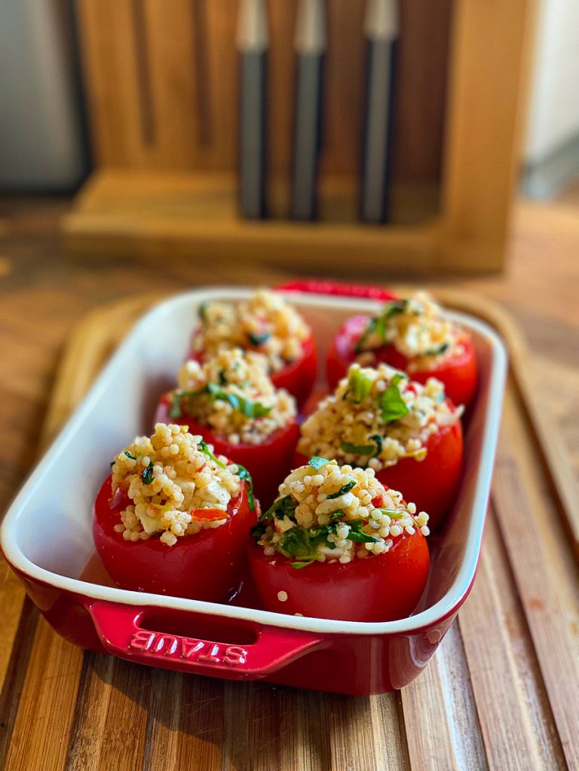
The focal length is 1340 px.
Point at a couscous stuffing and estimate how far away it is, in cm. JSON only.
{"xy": [334, 516], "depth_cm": 52.1}
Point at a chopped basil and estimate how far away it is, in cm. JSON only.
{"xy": [239, 403], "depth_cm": 61.4}
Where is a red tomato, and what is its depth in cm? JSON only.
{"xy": [346, 582], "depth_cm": 51.6}
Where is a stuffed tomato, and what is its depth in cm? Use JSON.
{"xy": [339, 547], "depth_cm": 51.5}
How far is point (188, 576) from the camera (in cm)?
54.0
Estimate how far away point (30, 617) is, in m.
0.583
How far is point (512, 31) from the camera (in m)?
0.812
